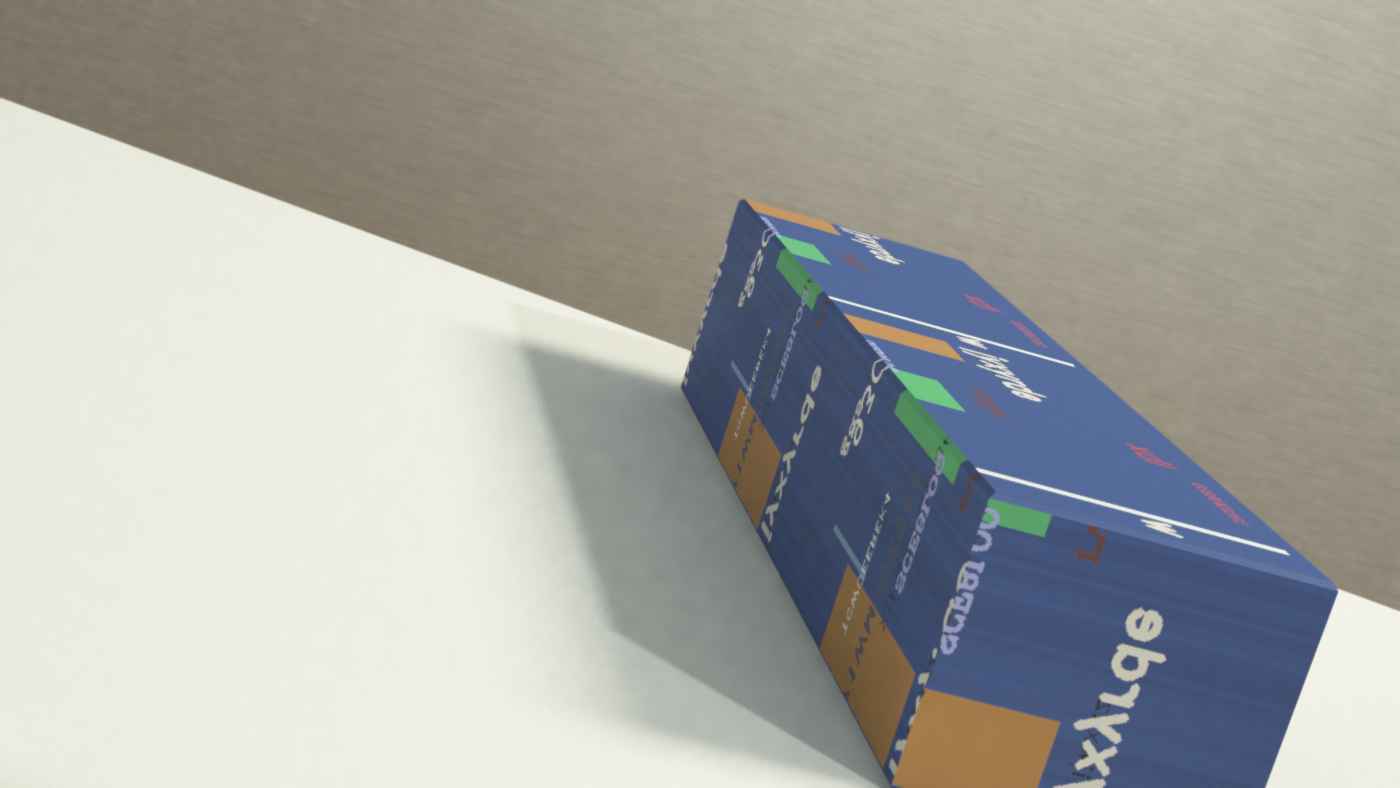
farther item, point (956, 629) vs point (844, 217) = point (844, 217)
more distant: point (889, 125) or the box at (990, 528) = point (889, 125)
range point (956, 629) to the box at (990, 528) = 0.5 inches
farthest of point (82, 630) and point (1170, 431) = point (1170, 431)
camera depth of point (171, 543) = 12.9 inches
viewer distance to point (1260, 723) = 12.8 inches
